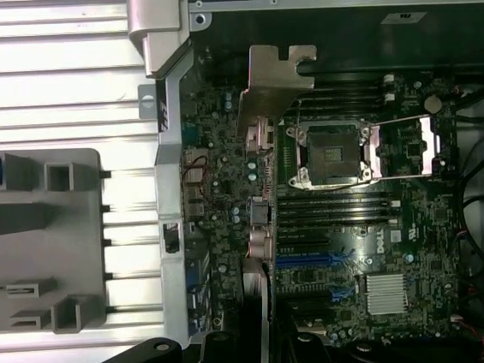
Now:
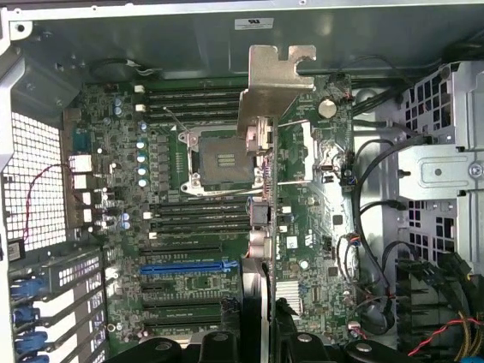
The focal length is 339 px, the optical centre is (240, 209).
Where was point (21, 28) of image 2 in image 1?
[200, 20]
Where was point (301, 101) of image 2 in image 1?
[406, 97]
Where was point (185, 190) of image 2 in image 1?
[292, 184]
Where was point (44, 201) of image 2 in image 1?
hidden
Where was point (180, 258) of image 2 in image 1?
[286, 252]
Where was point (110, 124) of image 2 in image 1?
[218, 118]
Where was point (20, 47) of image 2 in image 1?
[191, 39]
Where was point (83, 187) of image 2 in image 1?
[198, 180]
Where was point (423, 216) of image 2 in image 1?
out of view
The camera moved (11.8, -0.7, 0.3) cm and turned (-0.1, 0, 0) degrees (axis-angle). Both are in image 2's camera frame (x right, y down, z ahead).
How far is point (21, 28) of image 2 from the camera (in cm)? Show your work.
Same point in image 1: (200, 20)
Lens distortion: small
Corrected for the turn = (200, 20) rotated by (0.1, 0, 0) degrees = (200, 19)
Shift in x = 200 − 21 = 179 px
Pixels from centre = 200 − 240 = -40 px
Depth = (focal length × move right − pixels from centre × move ahead) / shift = (339 × 11.8 − (-40) × 0.3) / 179 = (4000.2 − (-12)) / 179 = 4012.2 / 179 = 22.4 cm
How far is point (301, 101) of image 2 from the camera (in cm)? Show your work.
Same point in image 1: (406, 97)
Lens distortion: small
Corrected for the turn = (406, 97) rotated by (0.1, 0, 0) degrees = (406, 96)
Shift in x = 406 − 301 = 105 px
Pixels from centre = 406 − 240 = 166 px
Depth = (focal length × move right − pixels from centre × move ahead) / shift = (339 × 11.8 − 166 × 0.3) / 105 = (4000.2 − 49.8) / 105 = 3950.4 / 105 = 37.6 cm
